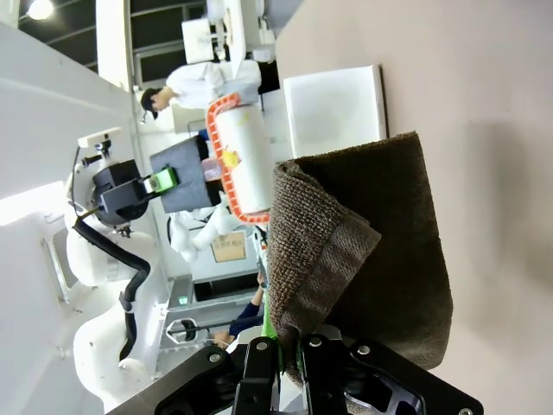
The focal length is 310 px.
depth of the spot at pixel (252, 144)
In centimeters, please. Number only. -> 29.6
What distance separates the spot at pixel (154, 144) from the spot at pixel (198, 234) (centimeters)? Number only. -> 341.9
Give me the depth of the spot at pixel (154, 144). In centimeters, please. Number only. -> 488.9
Tell me the depth offset from the spot at pixel (400, 252) to the spot at pixel (507, 367). In centimeters, please. Number only. -> 5.0
The spot at pixel (173, 394) vs the spot at pixel (461, 252): is the first one nearer the camera? (Y/N) -> Y
If you measured straight from the spot at pixel (461, 252) to the spot at pixel (507, 367) with a ruler, what would you get (centimeters)? Number only. -> 10.7
What depth would a depth sensor at the camera report for the spot at pixel (198, 234) (centimeters)? Number only. -> 209.5
